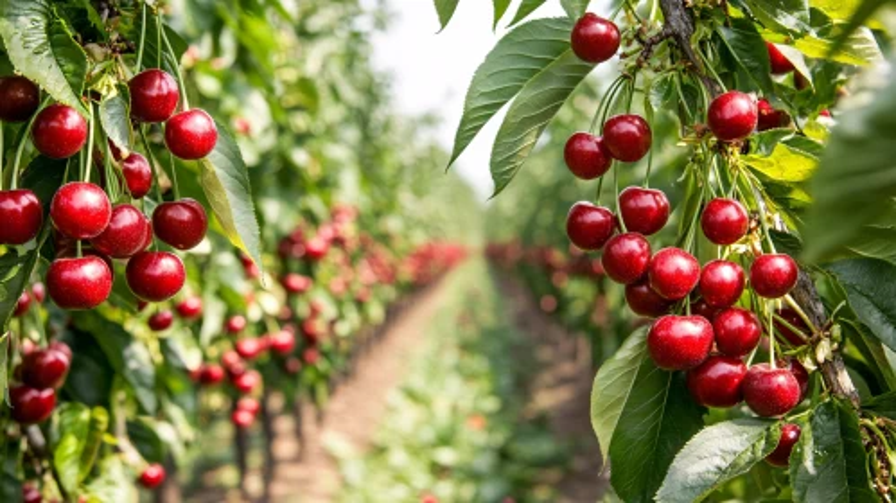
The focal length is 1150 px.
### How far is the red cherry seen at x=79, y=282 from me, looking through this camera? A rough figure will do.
approximately 42 cm

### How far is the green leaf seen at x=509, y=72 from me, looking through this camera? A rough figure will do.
approximately 46 cm

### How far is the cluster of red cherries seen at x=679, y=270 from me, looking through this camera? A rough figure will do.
approximately 43 cm

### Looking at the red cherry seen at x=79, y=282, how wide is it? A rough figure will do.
approximately 2 cm

